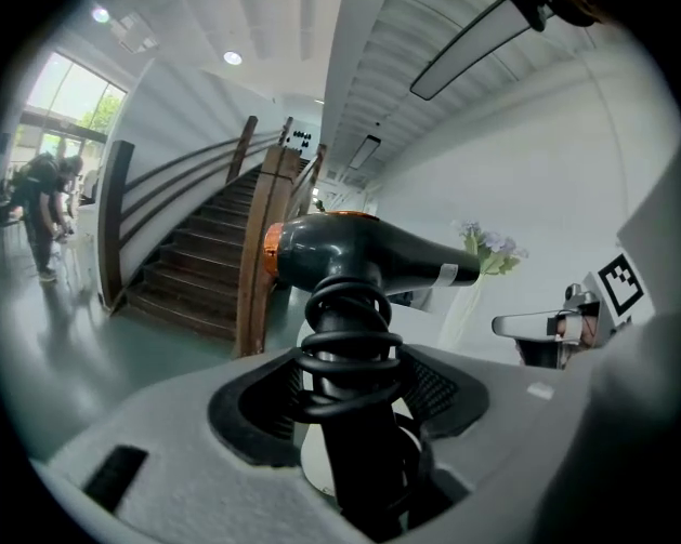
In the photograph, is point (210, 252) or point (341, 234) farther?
point (210, 252)

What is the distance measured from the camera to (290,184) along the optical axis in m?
0.717

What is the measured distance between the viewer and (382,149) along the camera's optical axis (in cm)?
234.6

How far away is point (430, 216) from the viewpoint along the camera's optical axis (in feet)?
4.648

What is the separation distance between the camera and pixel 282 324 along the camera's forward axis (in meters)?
1.468

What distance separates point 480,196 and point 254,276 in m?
1.554

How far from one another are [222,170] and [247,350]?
247.7cm

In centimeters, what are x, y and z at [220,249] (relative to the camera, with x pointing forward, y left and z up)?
(146.4, 124.0, 23.1)

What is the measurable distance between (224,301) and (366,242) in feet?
4.583

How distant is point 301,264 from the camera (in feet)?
0.436

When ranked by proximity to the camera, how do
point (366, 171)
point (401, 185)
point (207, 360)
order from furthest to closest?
point (366, 171)
point (401, 185)
point (207, 360)

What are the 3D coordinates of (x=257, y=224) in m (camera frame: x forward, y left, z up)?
(0.725, 0.403, 0.230)

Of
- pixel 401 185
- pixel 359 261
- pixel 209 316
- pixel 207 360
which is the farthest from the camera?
pixel 401 185

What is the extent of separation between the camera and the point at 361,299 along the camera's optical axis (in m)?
0.111

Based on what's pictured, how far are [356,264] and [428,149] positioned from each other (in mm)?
2294

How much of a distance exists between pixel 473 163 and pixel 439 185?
0.415 metres

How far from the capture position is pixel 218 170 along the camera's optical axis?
1.755 m

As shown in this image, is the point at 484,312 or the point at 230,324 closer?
the point at 484,312

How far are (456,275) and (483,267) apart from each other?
0.916 ft

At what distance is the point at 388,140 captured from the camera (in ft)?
6.685

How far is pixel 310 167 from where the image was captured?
167.7 cm

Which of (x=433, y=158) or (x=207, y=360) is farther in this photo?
(x=433, y=158)

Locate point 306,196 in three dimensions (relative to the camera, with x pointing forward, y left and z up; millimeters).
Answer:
(2568, 566, 1275)
